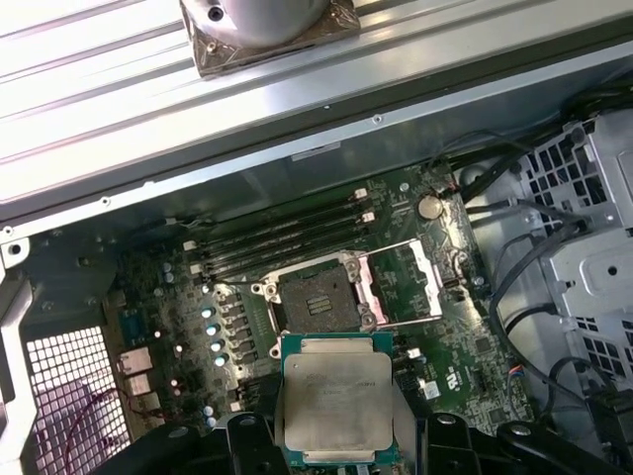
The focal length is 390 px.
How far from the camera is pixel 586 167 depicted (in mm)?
269

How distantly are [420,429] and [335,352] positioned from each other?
0.174ft

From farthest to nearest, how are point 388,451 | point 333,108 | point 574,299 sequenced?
point 574,299, point 333,108, point 388,451

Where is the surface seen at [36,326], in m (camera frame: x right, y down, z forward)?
(-0.167, 0.050, 0.233)

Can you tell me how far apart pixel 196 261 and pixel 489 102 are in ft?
0.788

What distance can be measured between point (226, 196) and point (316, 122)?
0.112 m

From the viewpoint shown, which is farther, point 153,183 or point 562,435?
point 562,435

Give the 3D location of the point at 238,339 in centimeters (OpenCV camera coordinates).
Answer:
(-6.2, 8.1, 32.5)

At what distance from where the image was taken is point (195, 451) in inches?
4.03

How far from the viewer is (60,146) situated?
0.368m

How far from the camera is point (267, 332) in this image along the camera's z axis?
32.9 centimetres

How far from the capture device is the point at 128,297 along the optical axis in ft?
1.038

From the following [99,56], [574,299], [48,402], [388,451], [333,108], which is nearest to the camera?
[388,451]

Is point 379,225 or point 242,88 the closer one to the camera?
point 379,225

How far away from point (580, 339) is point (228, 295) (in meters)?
0.302

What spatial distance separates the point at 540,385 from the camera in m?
0.331

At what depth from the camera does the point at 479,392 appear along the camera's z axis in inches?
12.69

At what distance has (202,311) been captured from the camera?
12.79 inches

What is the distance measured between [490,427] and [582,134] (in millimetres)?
236

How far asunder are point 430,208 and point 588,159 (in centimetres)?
11.4

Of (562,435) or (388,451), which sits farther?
(562,435)

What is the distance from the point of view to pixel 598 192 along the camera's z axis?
0.264 metres

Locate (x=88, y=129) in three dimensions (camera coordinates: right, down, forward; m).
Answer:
(-0.215, -0.107, 0.371)
